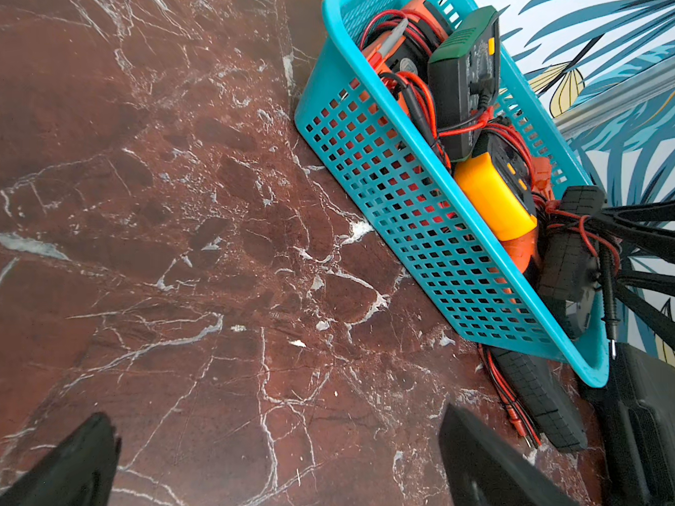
Operator: Which is nearest the camera out of pixel column 3, row 92 and pixel column 414, row 68?
Robot: Between pixel column 3, row 92 and pixel column 414, row 68, the one that comes first in depth is pixel column 3, row 92.
Operator: Which is the more faraway one, pixel column 54, row 37 or pixel column 617, row 213?
Robot: Of pixel column 54, row 37 and pixel column 617, row 213, the one sitting further away is pixel column 617, row 213.
Operator: I'd like the distance from the camera to pixel column 522, row 256. Give it in cm.
Robot: Pixel column 522, row 256 appears at a camera distance of 32.2cm.
Operator: Guess how far pixel column 371, row 476 is from the lens. Give it in cm.
Robot: Pixel column 371, row 476 has a depth from the camera of 27.3cm.
Operator: Distance between pixel column 3, row 92 and pixel column 371, row 476 please
Give it in cm.
Robot: Pixel column 371, row 476 lies at a distance from pixel column 3, row 92 of about 34.4cm.
